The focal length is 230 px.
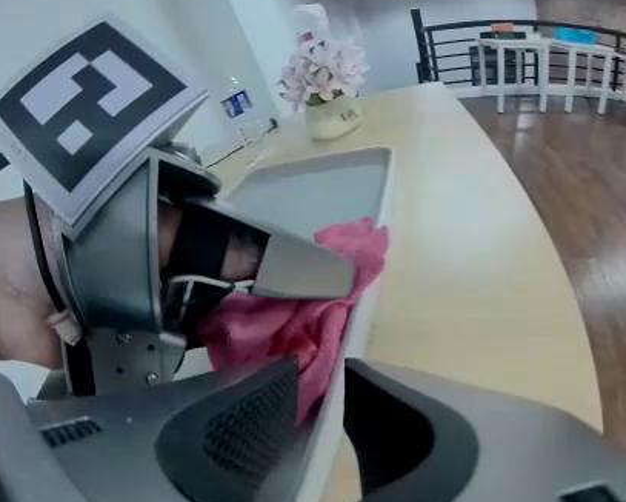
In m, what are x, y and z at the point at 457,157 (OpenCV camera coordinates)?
(0.200, -0.129, 0.275)

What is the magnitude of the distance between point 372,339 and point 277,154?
48.1 cm

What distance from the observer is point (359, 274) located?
15.1 centimetres

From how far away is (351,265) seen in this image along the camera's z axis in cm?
14.7

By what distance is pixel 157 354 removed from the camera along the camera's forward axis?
10.2 centimetres

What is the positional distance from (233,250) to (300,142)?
0.493 m

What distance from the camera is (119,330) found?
0.289 ft

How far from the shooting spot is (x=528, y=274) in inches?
5.53

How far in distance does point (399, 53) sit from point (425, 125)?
173.81 inches

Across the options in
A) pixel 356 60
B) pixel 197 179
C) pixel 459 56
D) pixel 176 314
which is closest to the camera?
pixel 197 179

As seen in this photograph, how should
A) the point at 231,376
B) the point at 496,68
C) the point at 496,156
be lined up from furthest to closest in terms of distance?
the point at 496,68
the point at 496,156
the point at 231,376

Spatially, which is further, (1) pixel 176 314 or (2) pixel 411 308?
(2) pixel 411 308

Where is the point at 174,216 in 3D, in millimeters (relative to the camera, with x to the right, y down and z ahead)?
(-68, -17, 104)

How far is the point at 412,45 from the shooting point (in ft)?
9.846

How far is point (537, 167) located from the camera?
1.184 m

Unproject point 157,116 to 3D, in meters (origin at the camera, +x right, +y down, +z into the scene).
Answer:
(-0.062, -0.052, 0.074)

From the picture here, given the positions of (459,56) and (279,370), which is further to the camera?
(459,56)

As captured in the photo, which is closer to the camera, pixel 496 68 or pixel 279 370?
pixel 279 370

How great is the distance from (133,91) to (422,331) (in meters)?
0.210

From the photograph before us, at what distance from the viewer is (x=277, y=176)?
1.262ft

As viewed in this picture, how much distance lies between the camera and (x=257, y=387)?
60mm

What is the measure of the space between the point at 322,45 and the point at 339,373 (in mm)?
518

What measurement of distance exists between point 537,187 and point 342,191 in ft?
5.401
